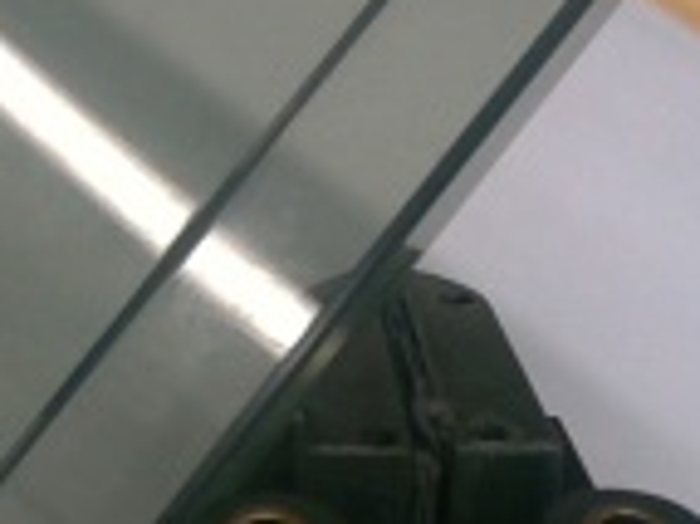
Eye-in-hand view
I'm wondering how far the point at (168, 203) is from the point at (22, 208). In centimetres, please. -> 2.1
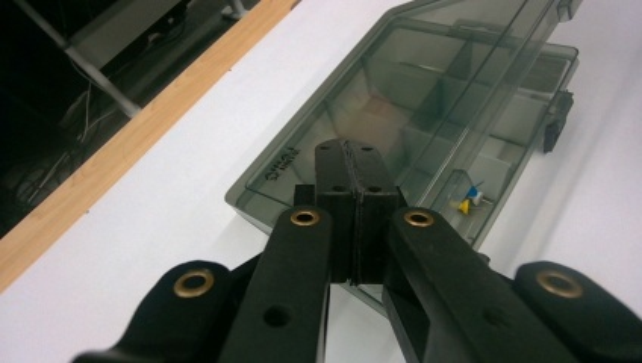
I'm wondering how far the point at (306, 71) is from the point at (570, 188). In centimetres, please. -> 23.8
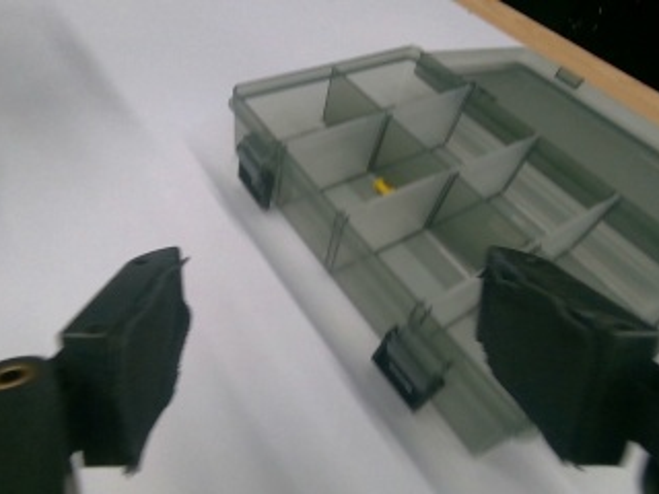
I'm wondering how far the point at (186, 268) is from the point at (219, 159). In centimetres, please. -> 7.7
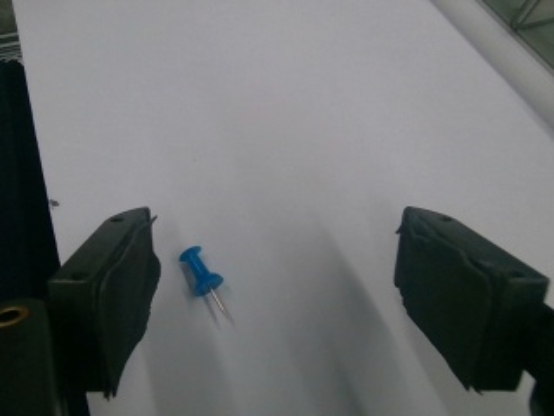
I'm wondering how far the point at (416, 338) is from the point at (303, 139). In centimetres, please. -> 7.6
